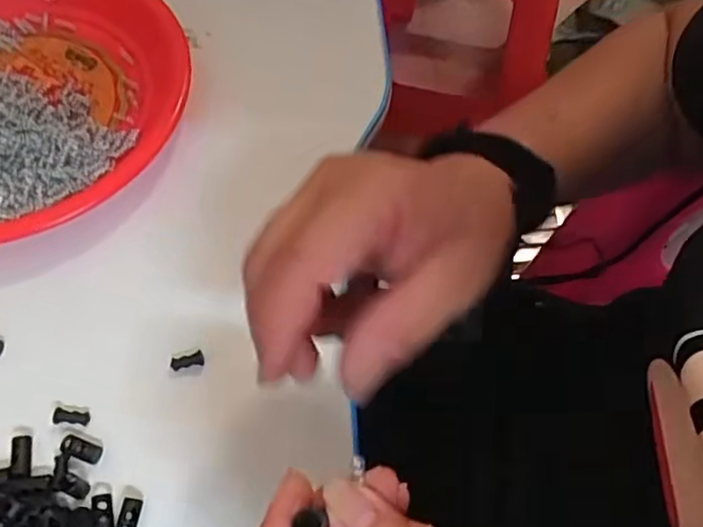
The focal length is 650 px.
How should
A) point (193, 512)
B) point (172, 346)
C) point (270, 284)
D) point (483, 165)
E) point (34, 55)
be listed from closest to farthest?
point (270, 284) → point (483, 165) → point (193, 512) → point (172, 346) → point (34, 55)

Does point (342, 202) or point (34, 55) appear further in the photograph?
point (34, 55)

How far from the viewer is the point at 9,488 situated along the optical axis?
294mm

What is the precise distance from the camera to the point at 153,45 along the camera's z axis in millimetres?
430

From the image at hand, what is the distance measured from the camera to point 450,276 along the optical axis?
8.86 inches

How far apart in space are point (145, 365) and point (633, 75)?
0.315 meters

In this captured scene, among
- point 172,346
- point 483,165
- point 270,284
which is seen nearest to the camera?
point 270,284

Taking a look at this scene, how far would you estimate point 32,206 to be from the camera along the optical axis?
0.356 metres

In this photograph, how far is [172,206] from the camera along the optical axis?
0.360 meters

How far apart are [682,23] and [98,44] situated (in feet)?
1.222

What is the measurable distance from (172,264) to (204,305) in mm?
30

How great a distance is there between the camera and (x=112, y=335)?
33.9 centimetres

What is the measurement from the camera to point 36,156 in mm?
380

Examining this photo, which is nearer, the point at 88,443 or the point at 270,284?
the point at 270,284

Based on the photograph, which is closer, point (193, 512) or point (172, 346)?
point (193, 512)

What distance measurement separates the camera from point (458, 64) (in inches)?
54.91

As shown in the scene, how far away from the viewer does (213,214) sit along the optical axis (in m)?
0.362

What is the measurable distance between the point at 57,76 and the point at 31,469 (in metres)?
0.254

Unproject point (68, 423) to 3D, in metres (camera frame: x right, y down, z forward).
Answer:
(-0.138, 0.078, 0.315)

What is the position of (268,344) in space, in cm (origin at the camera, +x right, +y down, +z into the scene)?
(-2.7, 2.7, 21.4)

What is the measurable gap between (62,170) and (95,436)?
15.4 cm

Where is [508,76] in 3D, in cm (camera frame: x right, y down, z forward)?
(31.0, -37.0, 128.2)

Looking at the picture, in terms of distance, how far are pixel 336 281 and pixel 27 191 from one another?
0.785 feet
